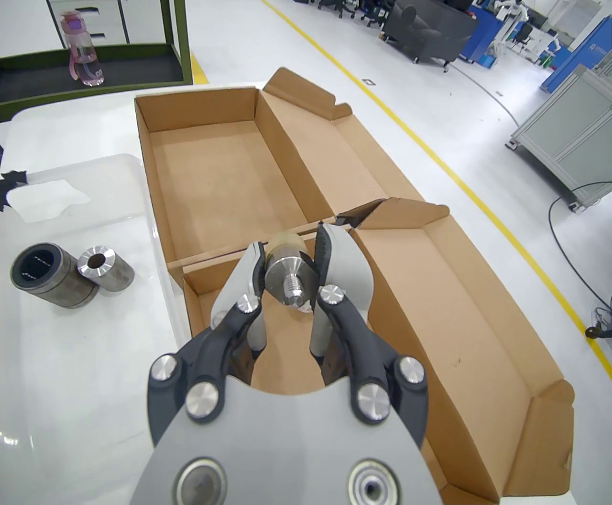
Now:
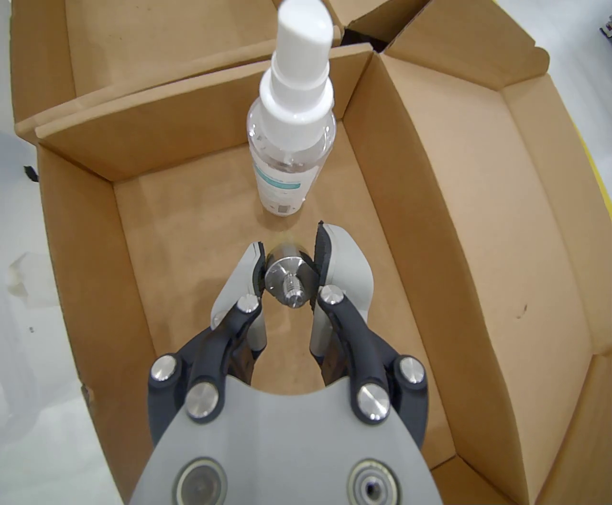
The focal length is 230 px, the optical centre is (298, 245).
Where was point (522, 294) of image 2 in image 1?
[455, 352]
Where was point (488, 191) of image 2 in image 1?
[422, 292]
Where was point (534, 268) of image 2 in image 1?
[461, 336]
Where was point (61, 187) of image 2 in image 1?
[189, 301]
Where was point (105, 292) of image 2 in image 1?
hidden
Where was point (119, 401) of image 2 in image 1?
hidden
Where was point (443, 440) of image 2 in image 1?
[435, 475]
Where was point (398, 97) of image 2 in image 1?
[367, 249]
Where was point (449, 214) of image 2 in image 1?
[402, 308]
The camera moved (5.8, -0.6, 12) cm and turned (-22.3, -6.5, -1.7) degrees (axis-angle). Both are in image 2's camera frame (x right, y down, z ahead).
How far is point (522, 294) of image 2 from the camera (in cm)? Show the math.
Same point in image 1: (455, 352)
Lens distortion: too large to triangulate
Estimated depth ≈ 15.1 cm
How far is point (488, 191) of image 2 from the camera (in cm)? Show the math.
Same point in image 1: (422, 292)
Lens distortion: too large to triangulate
Estimated depth ≈ 15.9 cm
